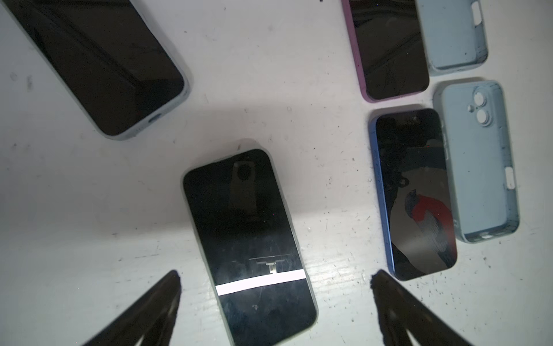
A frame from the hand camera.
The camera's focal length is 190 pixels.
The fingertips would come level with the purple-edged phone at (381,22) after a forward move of 6.3 inches.
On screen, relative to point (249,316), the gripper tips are higher.
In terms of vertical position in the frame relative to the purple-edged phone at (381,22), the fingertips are further down.
